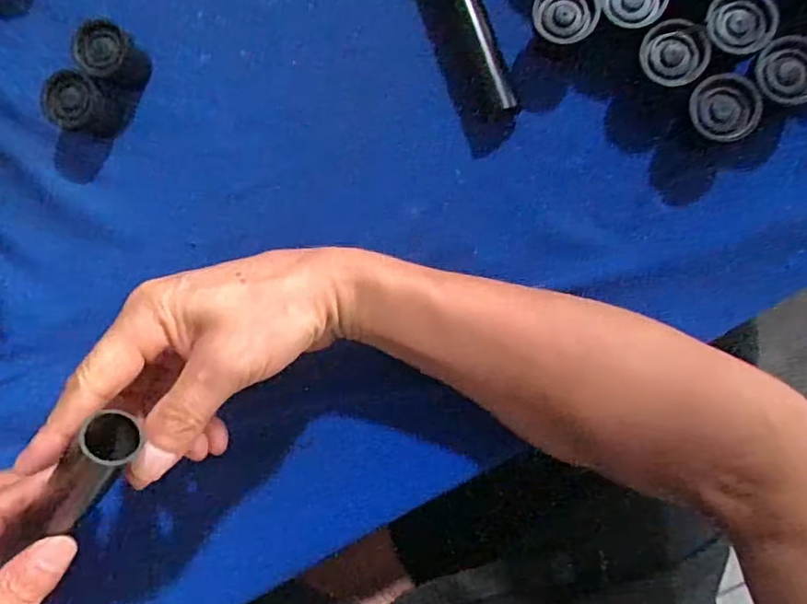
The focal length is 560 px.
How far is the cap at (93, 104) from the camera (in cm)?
35.3
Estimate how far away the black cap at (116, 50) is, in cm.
35.0
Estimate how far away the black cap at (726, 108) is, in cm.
28.9
